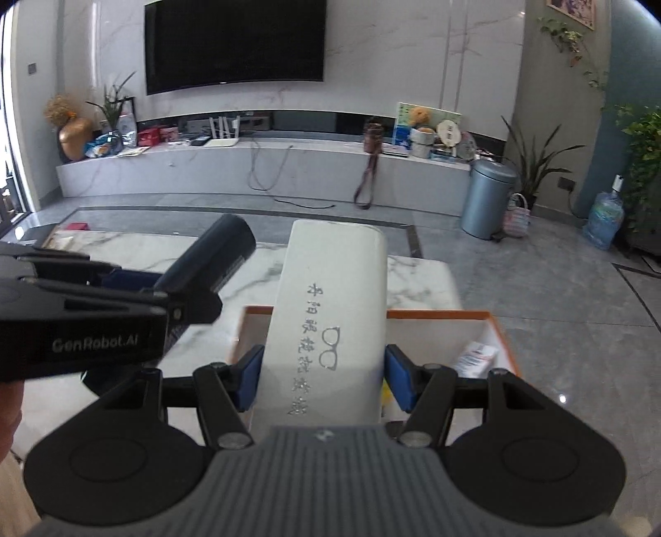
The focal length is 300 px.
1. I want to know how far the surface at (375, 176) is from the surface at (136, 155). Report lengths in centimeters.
Looks like 158 centimetres.
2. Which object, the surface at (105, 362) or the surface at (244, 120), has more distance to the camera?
The more distant is the surface at (244, 120).
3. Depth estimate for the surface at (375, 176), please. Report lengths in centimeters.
167 centimetres or so.
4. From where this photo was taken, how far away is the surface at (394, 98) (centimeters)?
Around 159 centimetres.
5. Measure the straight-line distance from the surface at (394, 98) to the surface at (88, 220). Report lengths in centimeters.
approx 212 centimetres
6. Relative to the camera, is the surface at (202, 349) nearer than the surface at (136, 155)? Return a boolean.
True
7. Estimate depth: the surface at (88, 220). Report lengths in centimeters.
That's 161 centimetres.
